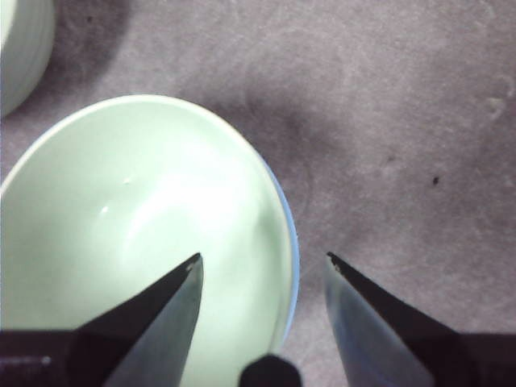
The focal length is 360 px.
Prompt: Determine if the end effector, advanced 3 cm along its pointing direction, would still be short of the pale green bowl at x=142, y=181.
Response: Yes.

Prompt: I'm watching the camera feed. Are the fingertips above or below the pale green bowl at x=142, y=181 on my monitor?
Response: Below.

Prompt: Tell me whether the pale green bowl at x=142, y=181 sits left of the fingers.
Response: Yes.

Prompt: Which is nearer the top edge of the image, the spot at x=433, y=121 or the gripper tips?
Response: The spot at x=433, y=121.

